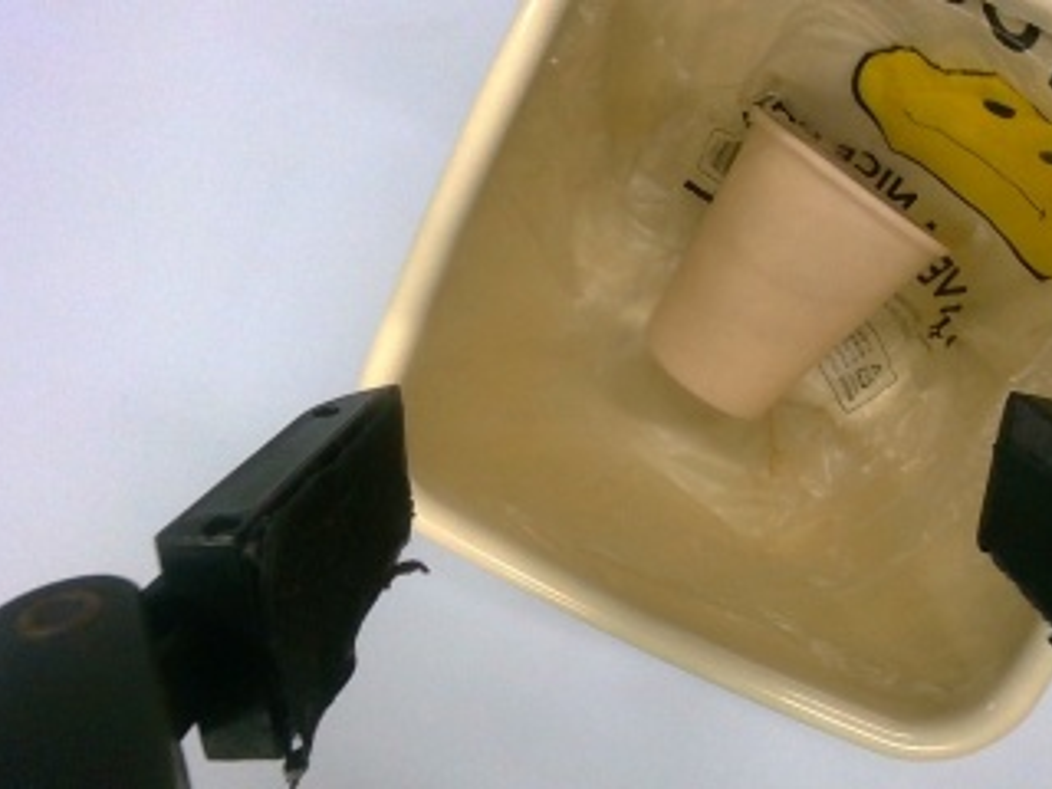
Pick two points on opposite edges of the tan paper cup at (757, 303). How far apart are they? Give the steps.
Physical span: about 8.2 cm
Edges: (690, 391), (850, 182)
Apparent span = sqrt((850 - 690)^2 + (391 - 182)^2) = 263 px
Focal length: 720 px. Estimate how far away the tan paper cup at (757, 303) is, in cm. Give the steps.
Distance = focal length * physical span / apparent span = 720 * 8.2 / 263 = 22.4 cm
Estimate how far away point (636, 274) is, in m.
0.28
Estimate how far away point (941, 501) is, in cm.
21.1
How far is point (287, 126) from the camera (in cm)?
29.3
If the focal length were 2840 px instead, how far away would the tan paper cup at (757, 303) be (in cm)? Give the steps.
Distance = focal length * physical span / apparent span = 2840 * 8.2 / 263 = 88.5 cm
